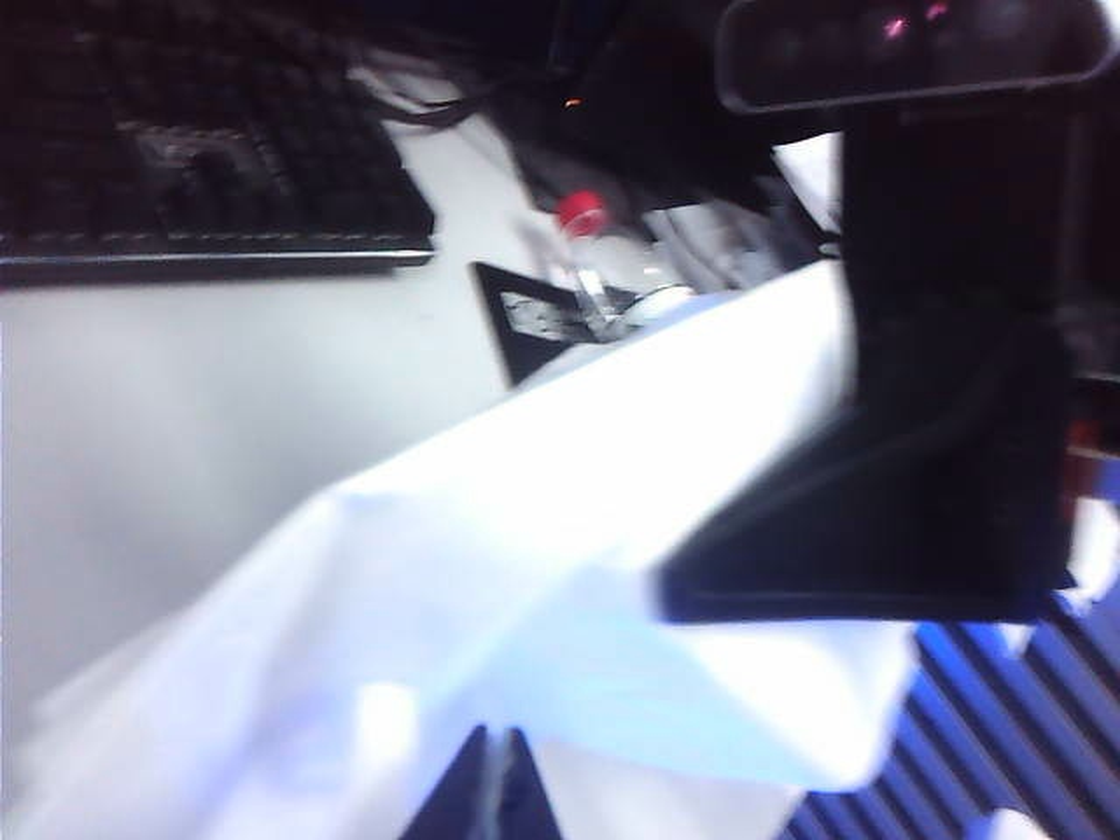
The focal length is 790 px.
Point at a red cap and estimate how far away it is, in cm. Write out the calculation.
Location: (581, 214)
Opposite edges: (557, 213), (608, 213)
Size in pixels = 608 - 557 = 51 px
True size ~ 3.3 cm
Distance from the camera = focal length * true size / size in pixels = 790 * 3.3 / 51 = 51.1 cm
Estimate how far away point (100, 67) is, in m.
0.323
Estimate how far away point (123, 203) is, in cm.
30.3
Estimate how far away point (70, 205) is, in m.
0.287
